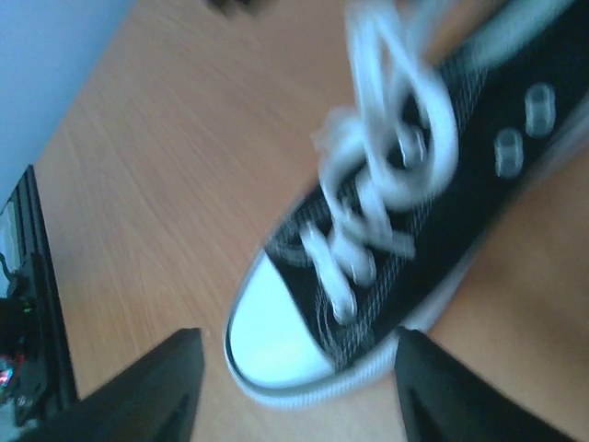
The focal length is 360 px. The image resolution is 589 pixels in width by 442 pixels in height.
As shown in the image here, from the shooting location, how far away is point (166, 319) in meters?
0.269

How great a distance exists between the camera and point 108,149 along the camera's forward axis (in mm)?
410

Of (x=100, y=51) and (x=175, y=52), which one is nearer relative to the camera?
(x=175, y=52)

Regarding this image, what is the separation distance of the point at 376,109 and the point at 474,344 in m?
0.105

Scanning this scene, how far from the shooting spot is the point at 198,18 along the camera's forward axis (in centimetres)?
36.8

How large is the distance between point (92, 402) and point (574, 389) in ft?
0.501

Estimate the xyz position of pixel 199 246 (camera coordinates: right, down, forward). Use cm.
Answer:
(-7.1, 1.9, 26.9)

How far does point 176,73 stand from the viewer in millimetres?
364

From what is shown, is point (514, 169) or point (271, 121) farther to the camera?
point (271, 121)

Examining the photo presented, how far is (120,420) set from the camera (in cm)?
6.0

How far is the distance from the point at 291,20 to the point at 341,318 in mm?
237

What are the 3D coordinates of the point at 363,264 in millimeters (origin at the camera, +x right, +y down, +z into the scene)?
(27, 18, 143)

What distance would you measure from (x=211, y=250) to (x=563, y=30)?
22.3 centimetres

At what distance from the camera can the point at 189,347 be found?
0.308ft

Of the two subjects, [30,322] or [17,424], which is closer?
[17,424]

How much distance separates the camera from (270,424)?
0.194 m

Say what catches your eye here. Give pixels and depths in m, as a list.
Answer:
- toe cap (276, 322): 0.162 m

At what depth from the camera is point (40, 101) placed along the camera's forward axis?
21.24 inches
